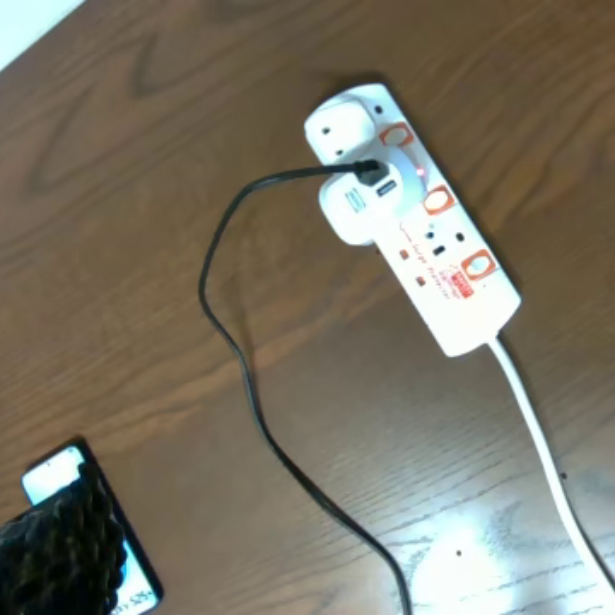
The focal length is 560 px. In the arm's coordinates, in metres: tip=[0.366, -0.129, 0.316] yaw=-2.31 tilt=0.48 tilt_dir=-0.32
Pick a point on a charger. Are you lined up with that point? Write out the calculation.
Charger: at (363, 204)
Where the gripper would land: (464, 356)
Error right in the image: about -0.062 m
Error up in the image: about 0.103 m
Image right, in the arm's axes = (cos(yaw), sin(yaw)) = (cos(-2.31), sin(-2.31)) = (-0.674, -0.739)
Image up, in the arm's axes = (-sin(yaw), cos(yaw)) = (0.739, -0.674)
Move = error right * image right + error up * image up = -0.062 * (-0.674, -0.739) + 0.103 * (0.739, -0.674) = (0.118, -0.024) m
Target = tip + move = (0.366, -0.129) + (0.118, -0.024) = (0.484, -0.153) m
Distance to move = sqrt(0.118^2 + (-0.024)^2) = 0.120 m
Lined up (within 0.02 m)? 0.120 >= 0.02, so no
